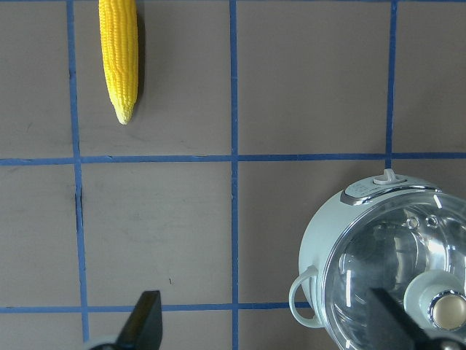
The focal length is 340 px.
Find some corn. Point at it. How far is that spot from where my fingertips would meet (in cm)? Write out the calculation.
Where the fingertips would meet: pixel (260, 297), depth ≈ 16.0 cm
Corn: pixel (117, 14), depth ≈ 45.7 cm
Ahead = object depth - fingertip depth = 45.7 - 16.0 = 29.7 cm
Right of the fingertips ≈ -17.3 cm
Down from the fingertips ≈ -27.6 cm
Total distance = √(ahead² + right² + down²) = √(29.7² + (-17.3)² + (-27.6)²) = 44.1 cm
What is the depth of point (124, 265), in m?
0.529
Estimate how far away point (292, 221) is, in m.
0.530
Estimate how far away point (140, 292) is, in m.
0.534
